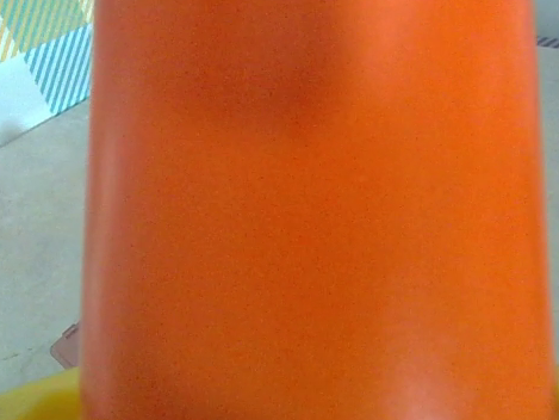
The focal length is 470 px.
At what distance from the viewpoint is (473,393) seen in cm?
4.9

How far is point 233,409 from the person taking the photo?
0.166 ft

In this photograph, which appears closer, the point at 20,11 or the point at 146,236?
the point at 146,236

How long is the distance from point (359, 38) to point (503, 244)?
27mm

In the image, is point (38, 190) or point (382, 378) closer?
point (382, 378)

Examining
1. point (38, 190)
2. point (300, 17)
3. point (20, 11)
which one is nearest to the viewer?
point (300, 17)

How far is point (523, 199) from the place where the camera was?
0.170 ft

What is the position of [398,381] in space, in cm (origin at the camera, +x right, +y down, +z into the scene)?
(1.2, 1.8, 4.8)

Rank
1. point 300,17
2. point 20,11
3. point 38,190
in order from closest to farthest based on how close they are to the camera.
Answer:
point 300,17 < point 38,190 < point 20,11

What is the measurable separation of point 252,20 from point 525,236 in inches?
1.52

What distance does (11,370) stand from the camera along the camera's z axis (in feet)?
1.020

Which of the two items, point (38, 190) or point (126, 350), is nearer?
point (126, 350)

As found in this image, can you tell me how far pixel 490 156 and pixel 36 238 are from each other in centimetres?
42.0

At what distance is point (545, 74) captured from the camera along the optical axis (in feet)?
1.640

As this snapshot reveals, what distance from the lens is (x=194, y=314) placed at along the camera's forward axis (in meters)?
0.051

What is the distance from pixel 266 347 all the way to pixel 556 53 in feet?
2.044

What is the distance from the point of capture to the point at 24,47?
0.515m

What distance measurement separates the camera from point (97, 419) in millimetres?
57

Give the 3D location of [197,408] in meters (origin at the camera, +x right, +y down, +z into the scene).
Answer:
(-0.009, 0.021, 0.051)

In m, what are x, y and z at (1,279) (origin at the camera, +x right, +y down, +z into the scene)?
(-0.211, 0.053, 0.372)

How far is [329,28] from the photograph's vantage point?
0.157 feet

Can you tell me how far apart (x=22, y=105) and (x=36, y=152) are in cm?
6.8

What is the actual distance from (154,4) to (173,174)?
19mm
